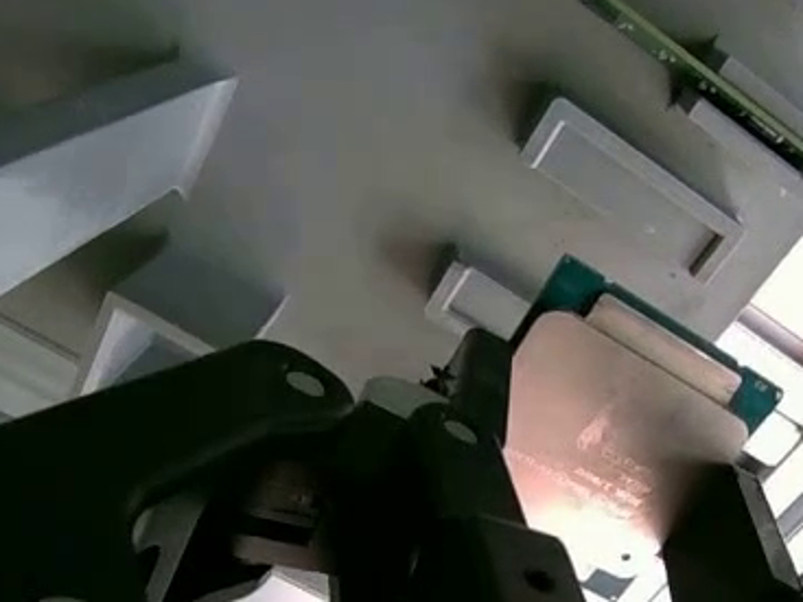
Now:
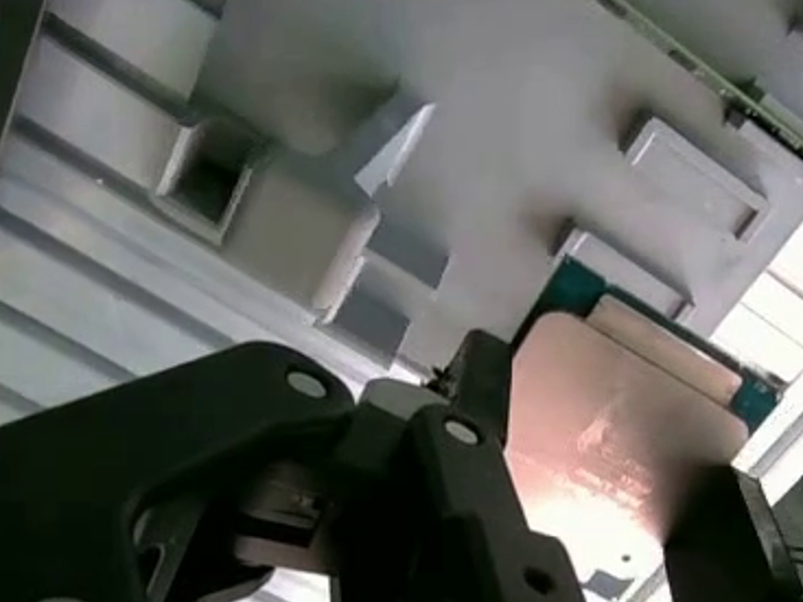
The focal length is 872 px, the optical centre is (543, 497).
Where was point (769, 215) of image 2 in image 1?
[740, 241]
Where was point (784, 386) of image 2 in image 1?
[765, 470]
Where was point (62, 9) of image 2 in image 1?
out of view
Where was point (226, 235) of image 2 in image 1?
out of view
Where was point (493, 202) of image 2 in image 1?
[339, 223]
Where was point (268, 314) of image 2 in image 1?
[45, 377]
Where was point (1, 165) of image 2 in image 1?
out of view
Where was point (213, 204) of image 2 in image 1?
out of view
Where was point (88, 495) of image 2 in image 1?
on the gripper
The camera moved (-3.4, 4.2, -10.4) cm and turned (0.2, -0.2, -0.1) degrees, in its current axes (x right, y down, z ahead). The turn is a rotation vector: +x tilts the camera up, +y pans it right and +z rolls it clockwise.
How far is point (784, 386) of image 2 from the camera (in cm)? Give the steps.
In image 1: (765, 470)
Lens distortion: small
With the camera's turn undone = (765, 470) rotated by (-0.2, 0.2, 0.1) degrees = (768, 473)
Shift in y = 473 − 386 = 87 px
Pixels from centre = 473 − 497 = -24 px
Depth = (focal length × move down − pixels from centre × move ahead) / shift = (872 × 4.2 − (-24) × (-10.4)) / 87 = (3662.4 − 249.6) / 87 = 3412.8 / 87 = 39.2 cm
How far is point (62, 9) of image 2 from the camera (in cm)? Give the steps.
In image 1: out of view, so can't triangulate
Depth ≈ 30.7 cm
